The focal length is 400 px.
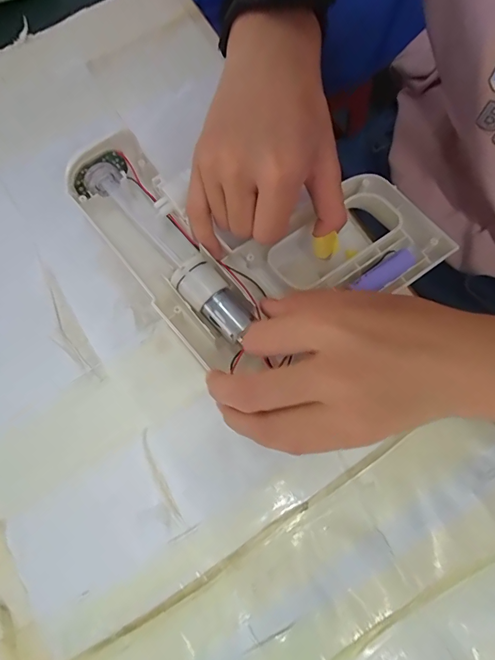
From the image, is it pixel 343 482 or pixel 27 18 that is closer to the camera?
pixel 343 482

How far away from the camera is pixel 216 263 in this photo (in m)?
0.275

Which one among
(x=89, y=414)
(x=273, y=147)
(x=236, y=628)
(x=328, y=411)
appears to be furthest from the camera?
(x=89, y=414)

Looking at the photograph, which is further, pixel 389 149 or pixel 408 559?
pixel 389 149

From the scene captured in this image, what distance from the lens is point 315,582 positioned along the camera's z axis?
24.2cm

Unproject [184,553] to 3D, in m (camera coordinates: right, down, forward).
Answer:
(-0.038, 0.135, 0.247)

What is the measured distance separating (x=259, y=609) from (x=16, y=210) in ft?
1.041

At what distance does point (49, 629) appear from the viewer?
0.776 feet

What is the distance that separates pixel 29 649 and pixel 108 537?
7.2 centimetres

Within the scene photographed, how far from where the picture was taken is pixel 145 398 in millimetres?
268

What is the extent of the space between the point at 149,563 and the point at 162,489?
0.136 ft

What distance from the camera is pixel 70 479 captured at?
25.4 centimetres

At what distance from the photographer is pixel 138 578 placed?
24.1 cm

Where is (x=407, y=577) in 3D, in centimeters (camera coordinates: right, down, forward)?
(9.5, 14.6, 24.1)

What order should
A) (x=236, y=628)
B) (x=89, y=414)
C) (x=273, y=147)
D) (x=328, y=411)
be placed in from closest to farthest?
(x=328, y=411)
(x=273, y=147)
(x=236, y=628)
(x=89, y=414)

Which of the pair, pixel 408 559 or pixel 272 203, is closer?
pixel 272 203

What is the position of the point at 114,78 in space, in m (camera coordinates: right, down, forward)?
(-0.111, -0.209, 0.334)

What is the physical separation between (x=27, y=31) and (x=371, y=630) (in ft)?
1.655

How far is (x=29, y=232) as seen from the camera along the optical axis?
11.78 inches

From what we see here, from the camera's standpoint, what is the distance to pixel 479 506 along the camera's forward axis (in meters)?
0.247

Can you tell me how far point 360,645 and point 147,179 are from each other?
1.065ft

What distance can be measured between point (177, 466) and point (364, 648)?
5.82 inches

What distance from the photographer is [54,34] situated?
1.127ft
